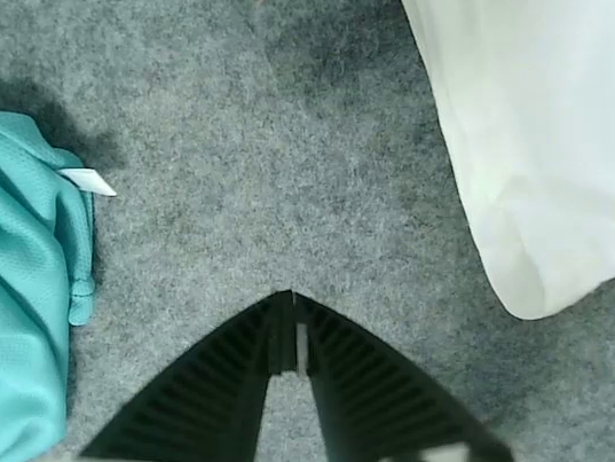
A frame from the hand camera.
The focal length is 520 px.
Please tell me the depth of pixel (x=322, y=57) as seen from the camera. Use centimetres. The camera is 16.4 cm from pixel (x=322, y=57).
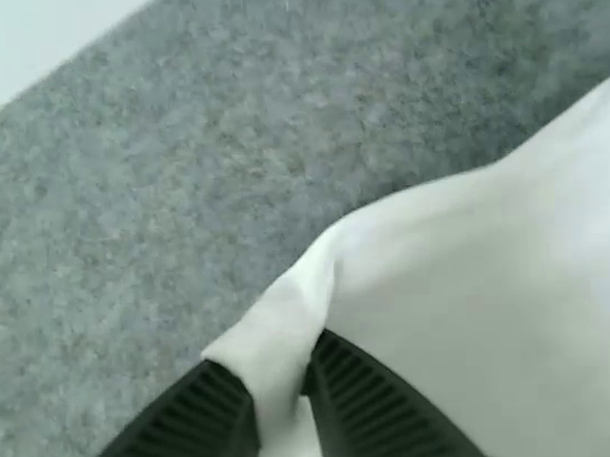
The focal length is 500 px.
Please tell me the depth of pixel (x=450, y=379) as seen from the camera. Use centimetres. The camera is 12.8 cm from pixel (x=450, y=379).
